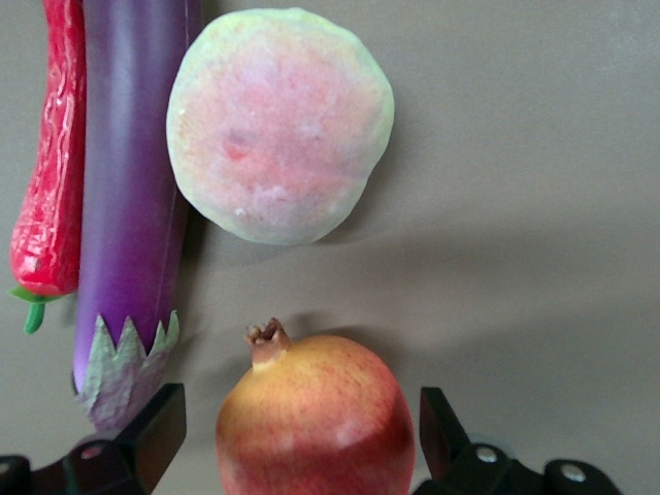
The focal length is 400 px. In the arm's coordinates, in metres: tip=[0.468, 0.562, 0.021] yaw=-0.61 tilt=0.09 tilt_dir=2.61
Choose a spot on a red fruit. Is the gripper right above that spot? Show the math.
Red fruit: at (315, 413)
Going straight down, the gripper lands at: (306, 394)
Error right in the picture ≈ 0.008 m
Error up in the picture ≈ 0.012 m (measured in the arm's xy plane; from this camera angle, the point appears below the landing spot)
Picture right, in the arm's axes = (cos(yaw), sin(yaw)) = (cos(-0.61), sin(-0.61)) = (0.820, -0.573)
Picture up, in the arm's axes = (-sin(yaw), cos(yaw)) = (0.573, 0.820)
Move = error right × picture right + error up × picture up = 0.008 × (0.820, -0.573) + 0.012 × (0.573, 0.820) = (0.013, 0.005) m
New position = tip + move = (0.468, 0.562) + (0.013, 0.005) = (0.481, 0.567) m
Distance to move = √(0.013² + 0.005²) = 0.014 m
Lined up (within 0.02 m)? 0.014 < 0.02, so yes
